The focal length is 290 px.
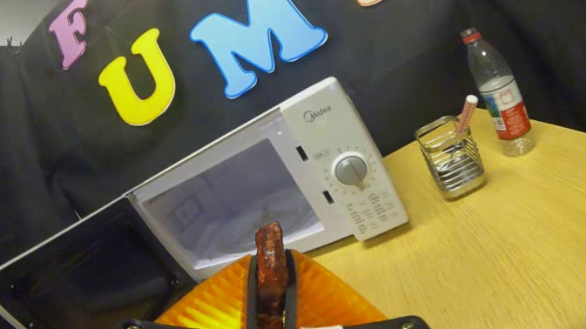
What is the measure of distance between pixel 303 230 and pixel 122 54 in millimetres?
901

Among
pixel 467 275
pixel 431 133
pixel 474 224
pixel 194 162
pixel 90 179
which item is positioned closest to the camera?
pixel 467 275

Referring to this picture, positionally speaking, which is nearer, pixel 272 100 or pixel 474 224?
pixel 474 224

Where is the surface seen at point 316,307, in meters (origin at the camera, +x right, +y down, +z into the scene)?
(0.010, 0.061, 0.093)

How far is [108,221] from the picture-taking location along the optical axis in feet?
1.14

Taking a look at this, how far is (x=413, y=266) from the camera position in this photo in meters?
0.28

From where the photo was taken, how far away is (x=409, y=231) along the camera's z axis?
345 mm

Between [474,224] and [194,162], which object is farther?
[194,162]

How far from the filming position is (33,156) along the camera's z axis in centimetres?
79.4

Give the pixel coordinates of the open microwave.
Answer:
[263,182]

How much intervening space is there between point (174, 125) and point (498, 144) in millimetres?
845

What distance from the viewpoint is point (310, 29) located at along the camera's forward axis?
2.215 feet

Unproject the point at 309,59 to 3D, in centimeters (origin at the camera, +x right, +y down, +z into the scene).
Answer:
(4.7, -31.4, 70.0)

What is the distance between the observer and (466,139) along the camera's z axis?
327 mm

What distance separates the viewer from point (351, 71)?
2.207ft

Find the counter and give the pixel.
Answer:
[533, 252]

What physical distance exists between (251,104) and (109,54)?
1.967 feet

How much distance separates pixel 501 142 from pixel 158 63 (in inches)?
36.50

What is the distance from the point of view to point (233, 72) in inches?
29.81
